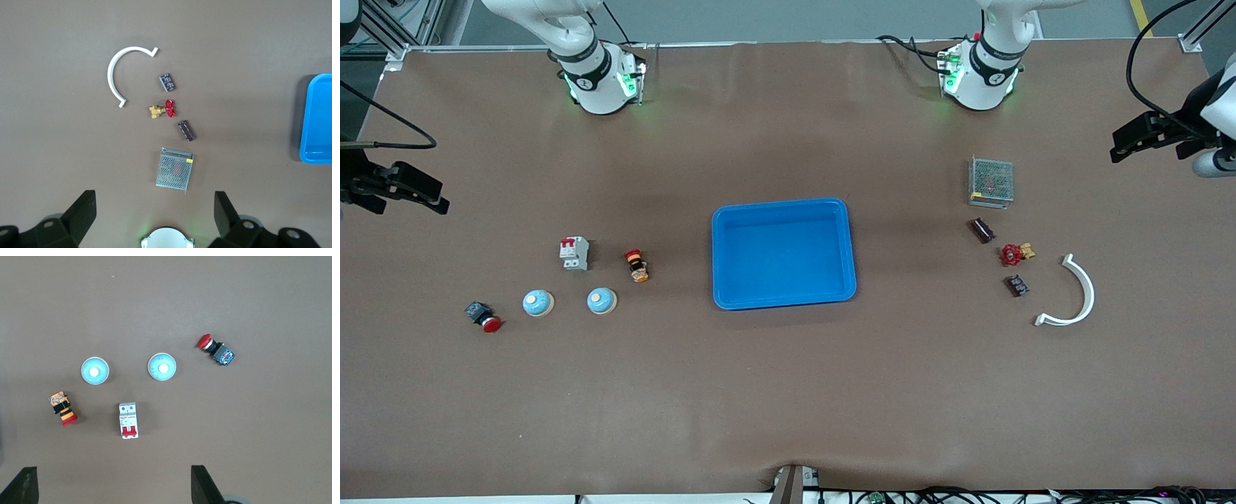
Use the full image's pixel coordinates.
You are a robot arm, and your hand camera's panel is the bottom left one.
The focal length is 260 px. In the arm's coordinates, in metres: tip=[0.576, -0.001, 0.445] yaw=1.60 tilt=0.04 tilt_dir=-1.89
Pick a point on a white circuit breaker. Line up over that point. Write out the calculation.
White circuit breaker: pixel (129, 420)
Going straight down, the gripper lands at: (132, 381)
Gap right in the image ≈ -0.008 m
Gap up in the image ≈ -0.077 m
Image right, in the arm's axes = (cos(yaw), sin(yaw)) = (cos(1.60), sin(1.60)) = (-0.029, 1.000)
Image up, in the arm's axes = (-sin(yaw), cos(yaw)) = (-1.000, -0.029)
Move = gap right * image right + gap up * image up = -0.008 * (-0.029, 1.000) + (-0.077) * (-1.000, -0.029) = (0.077, -0.006) m
Goal = tip + move = (0.576, -0.001) + (0.077, -0.006) = (0.653, -0.007) m
Distance to move = sqrt(0.077^2 + (-0.006)^2) = 0.077 m
Lined up before moving (within 0.02 m)? 0.077 >= 0.02, so no
